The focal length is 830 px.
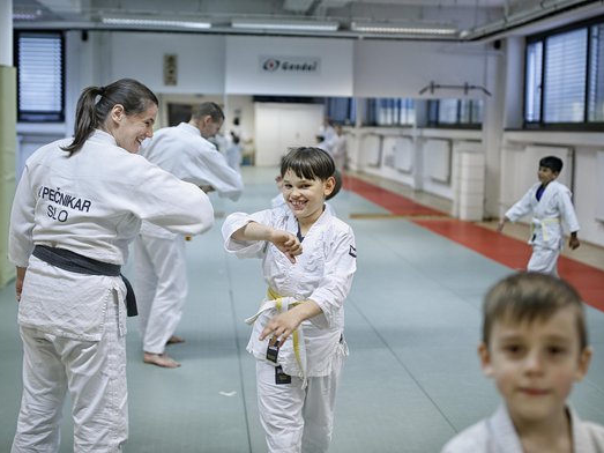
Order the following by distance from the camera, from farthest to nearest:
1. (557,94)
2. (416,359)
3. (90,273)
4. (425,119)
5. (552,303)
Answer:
1. (425,119)
2. (557,94)
3. (416,359)
4. (90,273)
5. (552,303)

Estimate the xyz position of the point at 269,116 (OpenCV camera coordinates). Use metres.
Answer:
(-1.09, -3.72, 27.94)

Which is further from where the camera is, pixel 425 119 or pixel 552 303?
pixel 425 119

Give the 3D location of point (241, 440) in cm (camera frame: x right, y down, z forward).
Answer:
(-31, 110, 423)

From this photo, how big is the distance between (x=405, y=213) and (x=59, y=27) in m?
7.13

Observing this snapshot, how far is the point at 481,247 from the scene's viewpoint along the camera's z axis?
454 inches

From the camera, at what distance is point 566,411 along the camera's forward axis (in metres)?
1.64

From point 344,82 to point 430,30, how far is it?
2185mm

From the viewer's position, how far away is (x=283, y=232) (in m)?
2.83

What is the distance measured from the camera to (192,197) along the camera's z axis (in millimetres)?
2895

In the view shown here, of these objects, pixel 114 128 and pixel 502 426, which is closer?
pixel 502 426

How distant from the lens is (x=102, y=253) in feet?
9.51

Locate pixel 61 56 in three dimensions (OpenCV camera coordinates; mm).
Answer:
(-4370, -3099, 14993)

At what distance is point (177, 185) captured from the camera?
2894 millimetres

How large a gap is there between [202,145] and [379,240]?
6.68 m

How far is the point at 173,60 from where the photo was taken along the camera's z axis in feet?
47.8

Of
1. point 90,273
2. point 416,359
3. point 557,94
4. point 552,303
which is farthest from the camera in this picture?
point 557,94

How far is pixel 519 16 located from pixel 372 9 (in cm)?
423

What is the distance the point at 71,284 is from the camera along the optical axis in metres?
2.87

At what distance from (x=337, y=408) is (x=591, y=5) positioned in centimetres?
720

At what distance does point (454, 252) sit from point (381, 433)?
6877mm

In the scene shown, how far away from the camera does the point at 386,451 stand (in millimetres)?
4123

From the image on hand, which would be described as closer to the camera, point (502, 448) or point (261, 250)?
point (502, 448)
